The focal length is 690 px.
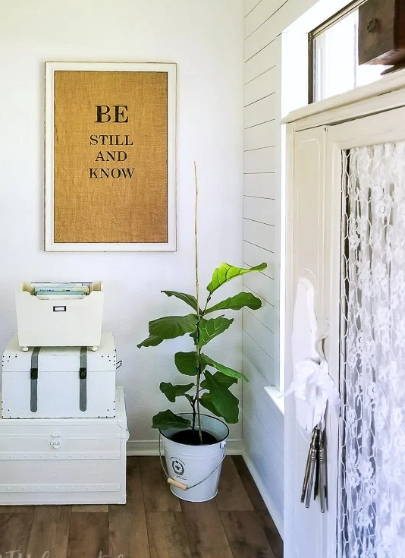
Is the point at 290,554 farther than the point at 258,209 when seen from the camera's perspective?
No

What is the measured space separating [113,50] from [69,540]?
2.31 meters

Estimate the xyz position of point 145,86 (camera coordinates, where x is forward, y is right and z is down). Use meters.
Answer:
(3.48, -0.29, -0.97)

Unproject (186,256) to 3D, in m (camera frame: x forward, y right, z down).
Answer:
(3.60, -0.08, -0.11)

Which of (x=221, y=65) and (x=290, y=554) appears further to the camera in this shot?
(x=221, y=65)

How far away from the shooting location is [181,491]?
10.3 feet

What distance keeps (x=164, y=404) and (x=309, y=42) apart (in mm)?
1977

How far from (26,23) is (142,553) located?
254cm

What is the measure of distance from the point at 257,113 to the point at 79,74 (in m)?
0.94

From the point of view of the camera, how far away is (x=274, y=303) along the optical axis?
9.58ft

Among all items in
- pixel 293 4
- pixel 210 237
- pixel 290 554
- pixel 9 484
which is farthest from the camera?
pixel 210 237

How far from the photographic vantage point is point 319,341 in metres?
1.30

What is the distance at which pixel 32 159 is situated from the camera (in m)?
3.49

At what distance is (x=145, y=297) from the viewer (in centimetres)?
361

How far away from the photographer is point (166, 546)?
2.68 m

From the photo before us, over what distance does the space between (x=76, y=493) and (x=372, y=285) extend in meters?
2.30

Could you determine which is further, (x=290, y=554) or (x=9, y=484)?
(x=9, y=484)

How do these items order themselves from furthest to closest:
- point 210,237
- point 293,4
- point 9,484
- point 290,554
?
point 210,237
point 9,484
point 293,4
point 290,554

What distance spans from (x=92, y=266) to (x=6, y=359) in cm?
74

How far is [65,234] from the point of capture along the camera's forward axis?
350 cm

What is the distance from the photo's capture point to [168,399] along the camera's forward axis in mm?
3343

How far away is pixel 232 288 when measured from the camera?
12.0 ft

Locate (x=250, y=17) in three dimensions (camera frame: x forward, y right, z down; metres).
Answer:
(3.34, 0.23, -1.26)
